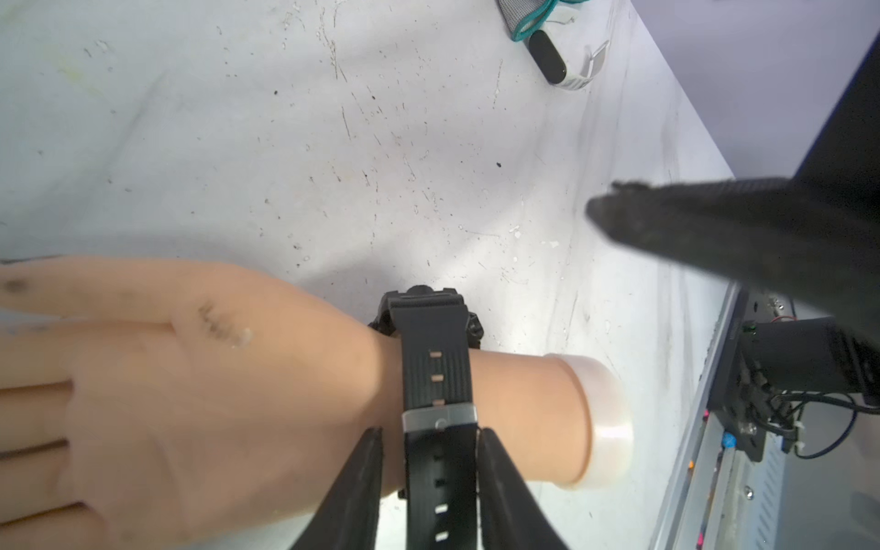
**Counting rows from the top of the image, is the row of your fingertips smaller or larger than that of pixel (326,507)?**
smaller

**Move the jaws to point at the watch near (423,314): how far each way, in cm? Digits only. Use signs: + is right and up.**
[-0.3, 3.0]

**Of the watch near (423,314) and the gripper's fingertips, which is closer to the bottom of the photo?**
the gripper's fingertips

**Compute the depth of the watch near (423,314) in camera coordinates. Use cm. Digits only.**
10.3

